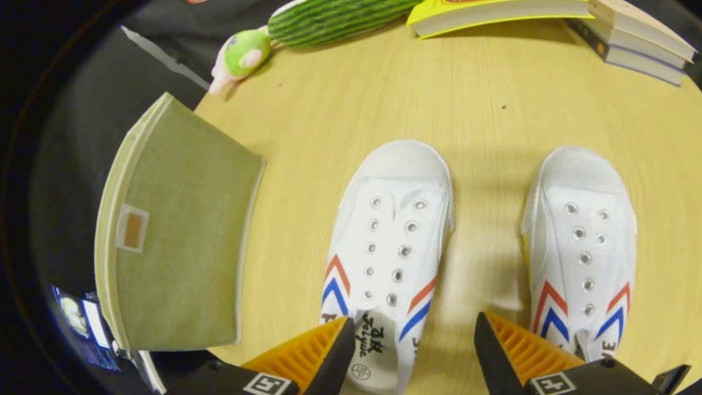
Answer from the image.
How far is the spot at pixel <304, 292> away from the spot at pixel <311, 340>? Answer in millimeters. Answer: 118 mm
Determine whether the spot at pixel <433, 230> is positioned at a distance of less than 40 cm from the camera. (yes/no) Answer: yes
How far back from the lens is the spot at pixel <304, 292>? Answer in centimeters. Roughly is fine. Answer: 22 cm
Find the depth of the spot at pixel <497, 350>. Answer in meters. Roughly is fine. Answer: 0.08 m
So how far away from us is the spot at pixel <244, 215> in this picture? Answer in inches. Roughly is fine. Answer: 12 in
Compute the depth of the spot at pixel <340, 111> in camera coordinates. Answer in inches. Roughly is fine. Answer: 12 in
